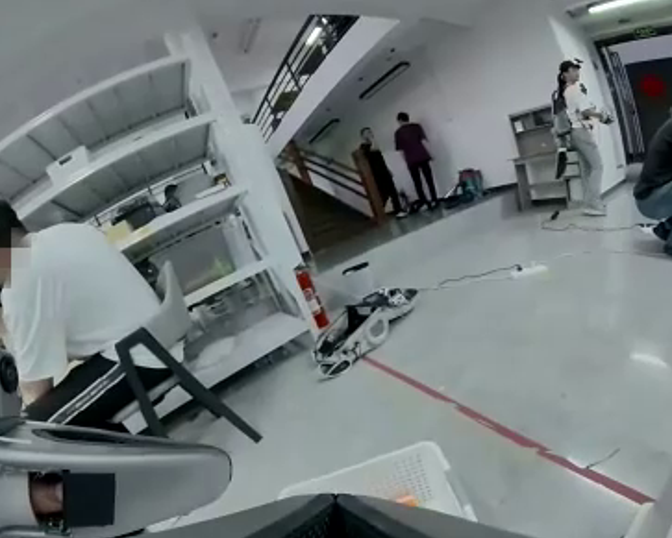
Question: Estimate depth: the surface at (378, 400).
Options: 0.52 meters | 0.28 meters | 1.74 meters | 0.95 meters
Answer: 0.95 meters

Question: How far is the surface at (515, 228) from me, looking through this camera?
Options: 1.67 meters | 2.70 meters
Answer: 2.70 meters

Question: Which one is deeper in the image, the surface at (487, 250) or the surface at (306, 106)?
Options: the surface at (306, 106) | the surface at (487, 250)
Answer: the surface at (306, 106)

